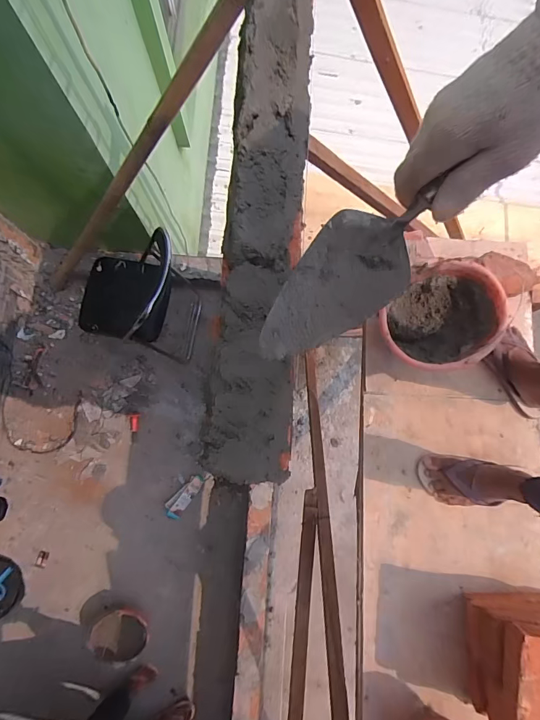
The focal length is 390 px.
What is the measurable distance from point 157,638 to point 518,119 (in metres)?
2.240

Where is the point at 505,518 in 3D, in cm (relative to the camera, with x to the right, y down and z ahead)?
(51.9, 34.9, 86.5)

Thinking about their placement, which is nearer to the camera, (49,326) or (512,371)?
(512,371)

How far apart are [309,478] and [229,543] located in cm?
52.8

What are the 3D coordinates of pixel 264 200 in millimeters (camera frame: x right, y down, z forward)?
(-8, -204, 503)

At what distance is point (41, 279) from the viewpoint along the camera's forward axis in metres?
2.130

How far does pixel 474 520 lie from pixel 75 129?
162.2 centimetres

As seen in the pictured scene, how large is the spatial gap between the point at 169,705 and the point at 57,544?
2.982 ft

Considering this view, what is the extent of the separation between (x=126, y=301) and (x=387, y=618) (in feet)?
5.009

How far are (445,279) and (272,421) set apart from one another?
59.1 centimetres

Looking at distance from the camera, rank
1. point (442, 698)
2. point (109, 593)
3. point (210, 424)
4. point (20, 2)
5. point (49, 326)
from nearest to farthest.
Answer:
point (210, 424)
point (442, 698)
point (20, 2)
point (109, 593)
point (49, 326)

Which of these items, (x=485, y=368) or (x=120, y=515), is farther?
(x=120, y=515)

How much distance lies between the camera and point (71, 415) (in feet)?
6.928

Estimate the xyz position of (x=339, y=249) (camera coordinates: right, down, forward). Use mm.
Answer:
(63, -100, 356)

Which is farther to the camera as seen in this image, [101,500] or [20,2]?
[101,500]

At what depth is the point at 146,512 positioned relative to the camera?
202.3cm

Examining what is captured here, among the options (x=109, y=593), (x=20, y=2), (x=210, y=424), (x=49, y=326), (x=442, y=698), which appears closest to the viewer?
(x=210, y=424)

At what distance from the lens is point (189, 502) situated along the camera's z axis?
2.024m

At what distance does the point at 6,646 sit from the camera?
1.822m

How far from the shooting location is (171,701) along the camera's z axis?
5.948ft

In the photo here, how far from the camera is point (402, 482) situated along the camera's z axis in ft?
2.932

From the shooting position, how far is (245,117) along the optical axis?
1.701 ft

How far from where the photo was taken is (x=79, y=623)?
1.878 m
